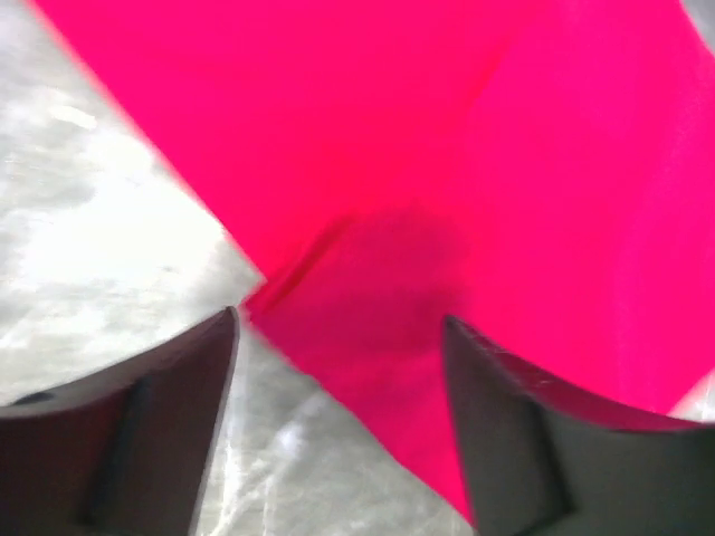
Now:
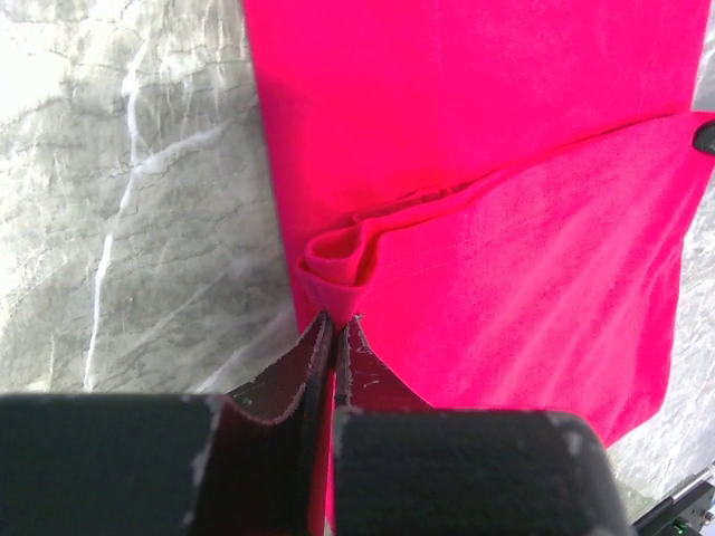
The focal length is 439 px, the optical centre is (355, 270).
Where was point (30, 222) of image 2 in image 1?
[206, 292]
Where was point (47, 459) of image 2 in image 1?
on the gripper
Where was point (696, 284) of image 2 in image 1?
out of view
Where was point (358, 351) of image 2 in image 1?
on the gripper
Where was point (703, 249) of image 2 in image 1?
out of view
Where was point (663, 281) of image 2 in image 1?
out of view
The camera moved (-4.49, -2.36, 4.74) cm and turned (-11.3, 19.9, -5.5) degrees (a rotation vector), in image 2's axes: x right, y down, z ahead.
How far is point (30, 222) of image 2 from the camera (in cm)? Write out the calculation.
Same point in image 1: (206, 292)
Lens distortion: small
With the camera's turn undone = (206, 292) rotated by (11.3, -19.9, 5.5) degrees = (2, 173)
Parallax in y = 173 - 222 = -49 px
Pixels from centre = 173 - 270 = -97 px
Depth = (focal length * move down - pixels from centre * move ahead) / parallax = (439 * (-2.36) - (-97) * 4.74) / (-49) = (-1036.04 - (-459.78)) / (-49) = -576.26 / (-49) = 11.8 cm
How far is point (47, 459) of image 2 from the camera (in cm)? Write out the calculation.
Same point in image 1: it moves with the camera, so can't triangulate
Depth ~ 3.1 cm
